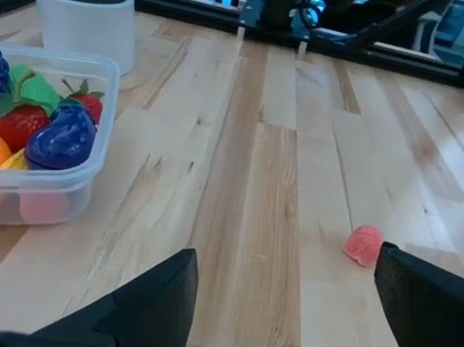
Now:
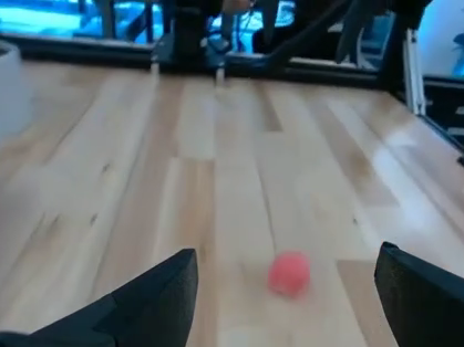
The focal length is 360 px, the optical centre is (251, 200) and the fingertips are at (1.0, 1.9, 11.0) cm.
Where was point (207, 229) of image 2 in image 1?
[291, 192]
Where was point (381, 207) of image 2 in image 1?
[451, 202]
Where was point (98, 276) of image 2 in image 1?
[196, 217]
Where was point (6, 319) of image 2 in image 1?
[124, 238]
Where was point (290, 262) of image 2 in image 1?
[367, 236]
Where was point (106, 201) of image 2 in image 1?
[201, 153]
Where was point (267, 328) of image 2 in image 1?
[343, 288]
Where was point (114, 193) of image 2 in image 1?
[207, 147]
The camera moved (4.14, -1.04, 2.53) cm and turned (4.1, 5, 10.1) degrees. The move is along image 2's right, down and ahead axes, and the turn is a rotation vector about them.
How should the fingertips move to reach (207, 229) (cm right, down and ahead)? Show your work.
Same point in image 1: (291, 192)
Lens distortion: small
Corrected for the turn = (291, 192) rotated by (-4.1, -5, -10.1) degrees = (260, 214)
Parallax in x = 260 - 207 = 53 px
Pixels from centre = 260 - 251 = 9 px
Depth = (focal length * move right - pixels from centre * move ahead) / parallax = (360 * 4.14 - 9 * 2.53) / 53 = (1490.4 - 22.77) / 53 = 1467.63 / 53 = 27.7 cm
Right of the camera = (x - centre x) * depth / focal length = (207 - 251) * 27.7 / 360 = -3.4 cm
Down from the camera = (y - centre y) * depth / focal length = (229 - 200) * 27.7 / 360 = 2.2 cm
From the fingertips = (right, down, depth) - fingertips = (-3.4, 2.2, 27.7) - (1.0, 1.9, 11.0) = (-4.4, 0.3, 16.7) cm
Would the fingertips close on that exact spot? no
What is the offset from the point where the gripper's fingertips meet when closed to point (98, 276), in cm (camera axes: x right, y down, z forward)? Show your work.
Same point in image 1: (196, 217)
Lens distortion: small
Corrected for the turn = (196, 217) rotated by (-4.1, -5, -10.1) degrees = (169, 256)
Parallax in x = 169 - 98 = 71 px
Pixels from centre = 169 - 251 = -82 px
Depth = (focal length * move right - pixels from centre * move ahead) / parallax = (360 * 4.14 - (-82) * 2.53) / 71 = (1490.4 - (-207.46)) / 71 = 1697.86 / 71 = 23.9 cm
Right of the camera ~ -10.3 cm
Down from the camera ~ 5.1 cm
From the fingertips = (right, down, depth) - fingertips = (-10.3, 5.1, 23.9) - (1.0, 1.9, 11.0) = (-11.3, 3.2, 12.9) cm
Would the fingertips close on that exact spot? no
